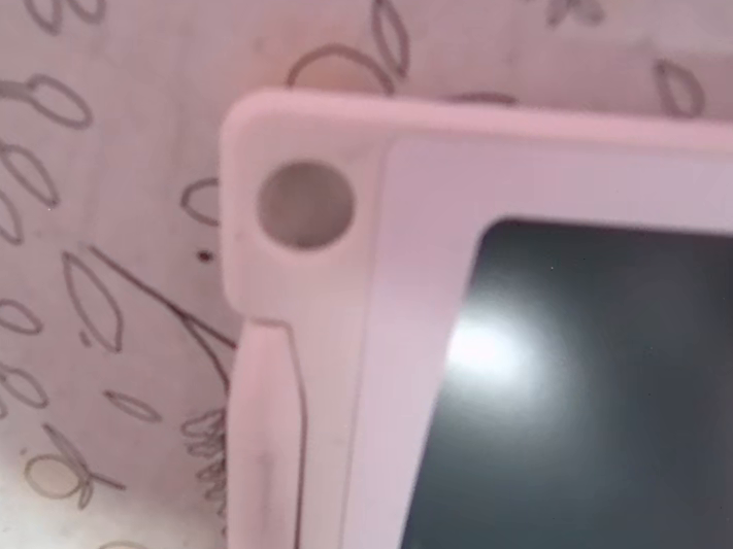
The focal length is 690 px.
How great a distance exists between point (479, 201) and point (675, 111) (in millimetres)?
16

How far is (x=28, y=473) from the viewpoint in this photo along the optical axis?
0.076 meters

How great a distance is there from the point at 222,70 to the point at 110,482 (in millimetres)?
49

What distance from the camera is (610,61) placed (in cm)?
5.5

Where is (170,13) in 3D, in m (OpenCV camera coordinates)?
(-0.015, -0.018, 0.051)

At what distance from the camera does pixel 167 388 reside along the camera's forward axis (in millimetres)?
70

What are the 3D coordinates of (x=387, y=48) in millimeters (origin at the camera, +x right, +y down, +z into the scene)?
(1, -16, 53)

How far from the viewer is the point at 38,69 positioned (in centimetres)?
5.2

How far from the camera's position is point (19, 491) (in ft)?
0.255

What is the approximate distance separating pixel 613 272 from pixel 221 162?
1.35 inches

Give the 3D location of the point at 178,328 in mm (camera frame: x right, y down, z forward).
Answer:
(-19, 5, 66)

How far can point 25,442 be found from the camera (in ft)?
0.241

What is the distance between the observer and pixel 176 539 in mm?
83

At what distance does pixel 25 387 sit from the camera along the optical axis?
0.069 meters

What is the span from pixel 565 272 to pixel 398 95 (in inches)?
0.80

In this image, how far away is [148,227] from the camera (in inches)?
2.37
